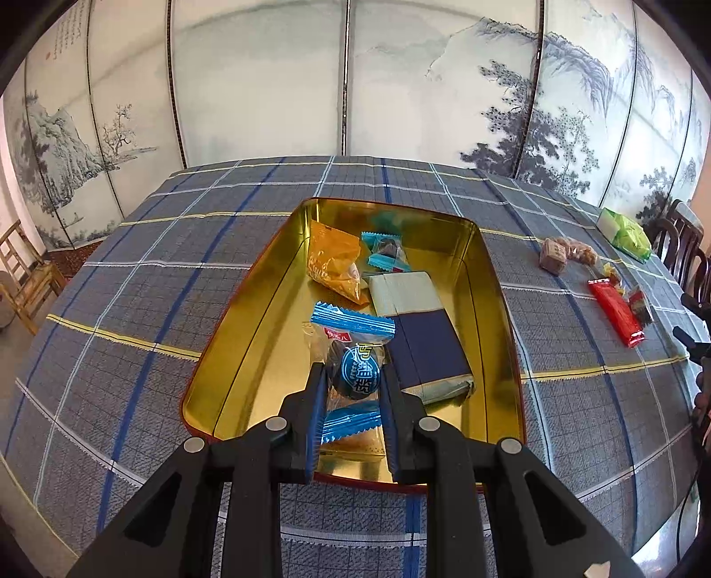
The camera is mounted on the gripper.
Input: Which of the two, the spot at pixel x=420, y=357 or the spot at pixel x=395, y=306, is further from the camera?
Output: the spot at pixel x=395, y=306
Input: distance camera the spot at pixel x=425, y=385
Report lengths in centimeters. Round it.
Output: roughly 16 centimeters
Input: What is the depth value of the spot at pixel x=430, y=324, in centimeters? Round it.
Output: roughly 20 centimeters
